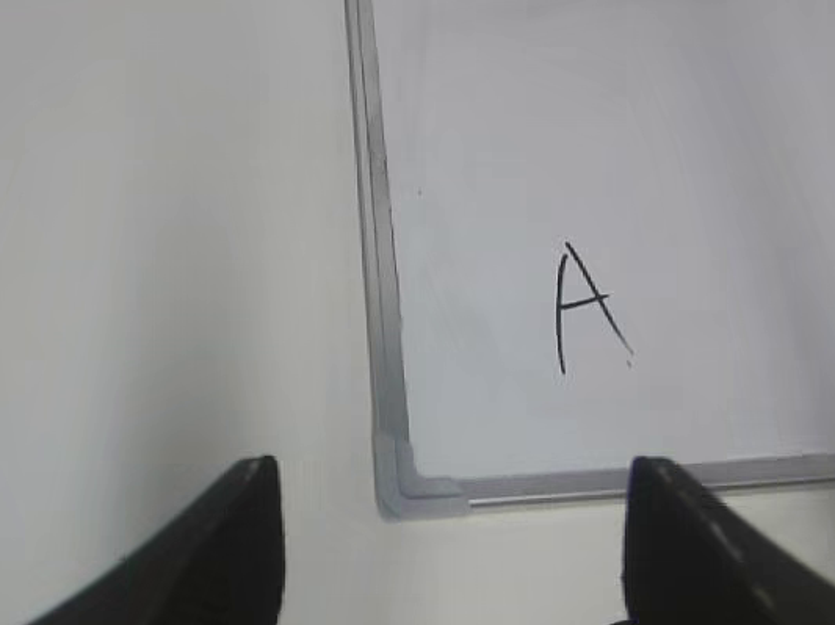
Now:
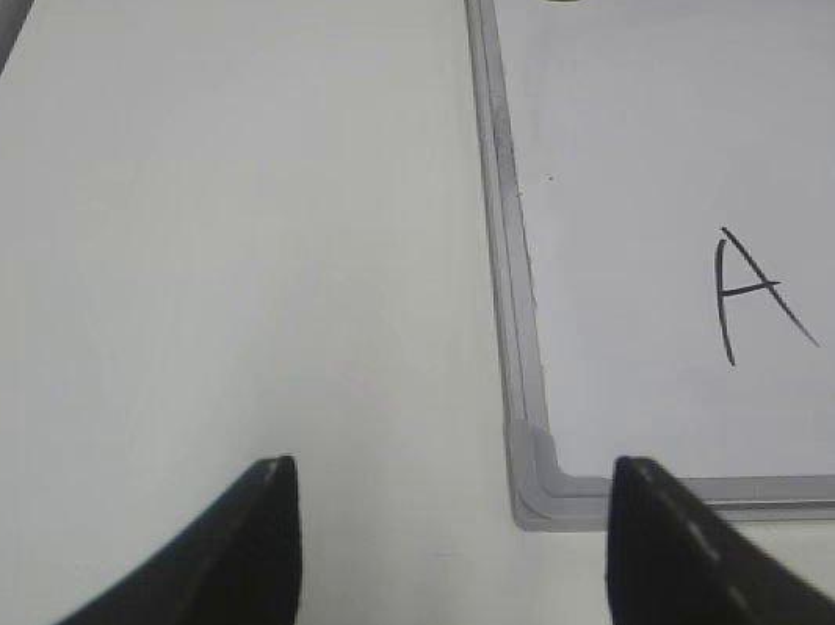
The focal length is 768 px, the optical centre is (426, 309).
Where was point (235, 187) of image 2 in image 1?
[120, 197]
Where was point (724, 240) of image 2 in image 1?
[566, 255]
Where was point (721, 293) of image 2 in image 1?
[560, 307]
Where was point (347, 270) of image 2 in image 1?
[231, 286]
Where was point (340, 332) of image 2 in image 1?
[227, 350]
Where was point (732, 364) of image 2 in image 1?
[563, 373]
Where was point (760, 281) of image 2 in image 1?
[593, 294]
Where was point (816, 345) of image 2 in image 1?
[632, 354]
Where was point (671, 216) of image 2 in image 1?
[523, 231]
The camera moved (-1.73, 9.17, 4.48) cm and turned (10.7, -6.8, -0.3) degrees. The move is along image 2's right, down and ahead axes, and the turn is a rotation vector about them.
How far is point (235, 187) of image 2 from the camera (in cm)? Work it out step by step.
Match in image 1: (120, 197)
Lens distortion: small
With the camera's turn undone = (120, 197) rotated by (-10.7, 6.8, 0.3) degrees = (224, 342)
Disparity in y = 342 − 187 = 155 px
Pixels from centre = 342 − 309 = 33 px
Depth = (focal length × move down − pixels from centre × move ahead) ÷ disparity = (768 × 9.17 − 33 × 4.48) ÷ 155 = (7042.56 − 147.84) ÷ 155 = 6894.72 ÷ 155 = 44.5 cm
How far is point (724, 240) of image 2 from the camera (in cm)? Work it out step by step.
Match in image 1: (566, 255)
Lens distortion: small
With the camera's turn undone = (566, 255) rotated by (-10.7, 6.8, 0.3) degrees = (664, 401)
Disparity in y = 401 − 240 = 161 px
Pixels from centre = 401 − 309 = 92 px
Depth = (focal length × move down − pixels from centre × move ahead) ÷ disparity = (768 × 9.17 − 92 × 4.48) ÷ 161 = (7042.56 − 412.16) ÷ 161 = 6630.4 ÷ 161 = 41.2 cm
